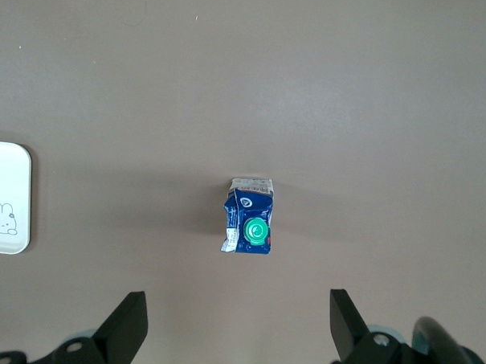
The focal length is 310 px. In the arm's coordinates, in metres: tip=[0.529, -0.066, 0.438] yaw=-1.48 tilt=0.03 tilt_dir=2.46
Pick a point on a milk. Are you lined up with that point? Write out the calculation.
Milk: at (248, 218)
Where the gripper would land: (253, 199)
Error right in the image ≈ -0.006 m
Error up in the image ≈ -0.022 m
Image right, in the arm's axes = (cos(yaw), sin(yaw)) = (cos(-1.48), sin(-1.48)) = (0.091, -0.996)
Image up, in the arm's axes = (-sin(yaw), cos(yaw)) = (0.996, 0.091)
Move = error right * image right + error up * image up = -0.006 * (0.091, -0.996) + (-0.022) * (0.996, 0.091) = (-0.022, 0.004) m
New position = tip + move = (0.529, -0.066) + (-0.022, 0.004) = (0.507, -0.062) m
Length of the move = sqrt((-0.022)^2 + 0.004^2) = 0.022 m
Lined up (within 0.02 m)? 0.022 >= 0.02, so no
